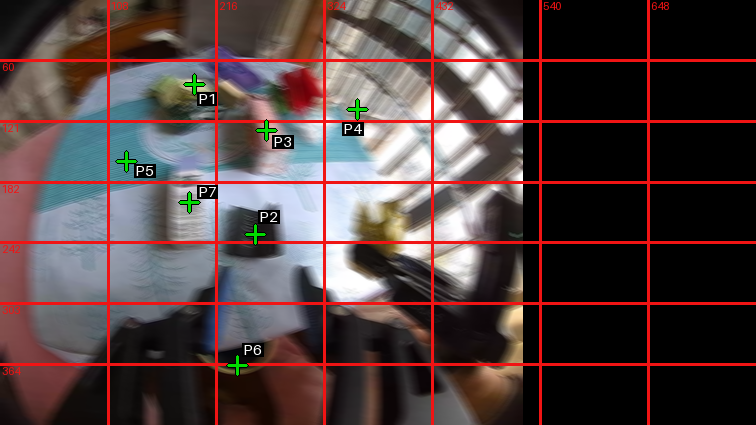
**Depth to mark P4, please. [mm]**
approx. 1395 millimeters

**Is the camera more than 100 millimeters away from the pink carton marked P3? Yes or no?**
yes

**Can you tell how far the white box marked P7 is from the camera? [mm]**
approx. 205 millimeters

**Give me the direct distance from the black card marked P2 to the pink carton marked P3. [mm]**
approx. 137 millimeters

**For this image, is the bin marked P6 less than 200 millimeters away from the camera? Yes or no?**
no

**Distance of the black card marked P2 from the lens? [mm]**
approx. 237 millimeters

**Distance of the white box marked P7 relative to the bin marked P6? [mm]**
approx. 600 millimeters

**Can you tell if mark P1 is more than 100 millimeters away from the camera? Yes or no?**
yes

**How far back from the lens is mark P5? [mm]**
approx. 245 millimeters

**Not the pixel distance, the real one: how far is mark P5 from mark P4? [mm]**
approx. 1777 millimeters

